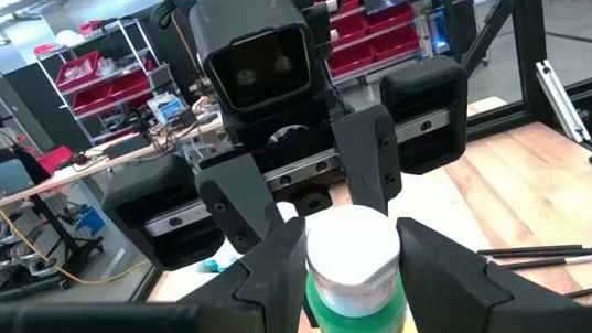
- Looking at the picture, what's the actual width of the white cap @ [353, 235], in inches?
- I'd say 1.0 inches.
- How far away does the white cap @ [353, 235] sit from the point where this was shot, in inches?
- About 4.1 inches.
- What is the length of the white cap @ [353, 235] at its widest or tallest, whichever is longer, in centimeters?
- Maybe 3.5 centimeters.
